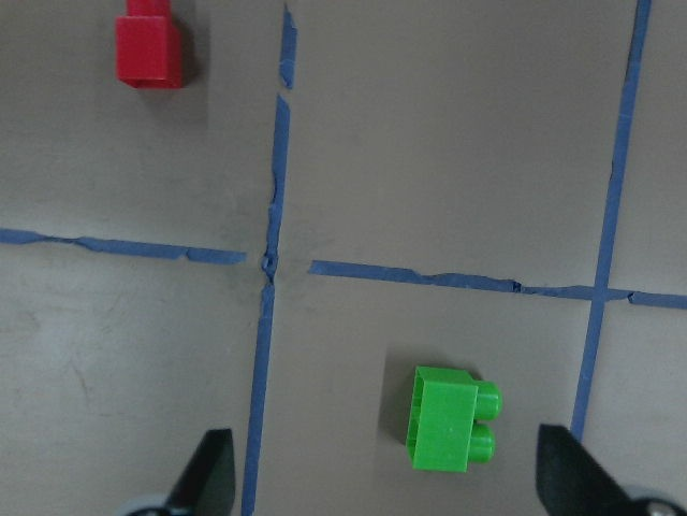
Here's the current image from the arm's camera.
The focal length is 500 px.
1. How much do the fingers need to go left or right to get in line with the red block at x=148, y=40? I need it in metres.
left by 0.133m
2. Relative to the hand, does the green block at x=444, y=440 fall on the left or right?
right
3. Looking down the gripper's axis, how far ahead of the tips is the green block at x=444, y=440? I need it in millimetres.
171mm
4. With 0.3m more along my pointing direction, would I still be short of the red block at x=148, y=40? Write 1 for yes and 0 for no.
0
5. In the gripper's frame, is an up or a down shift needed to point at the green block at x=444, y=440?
down
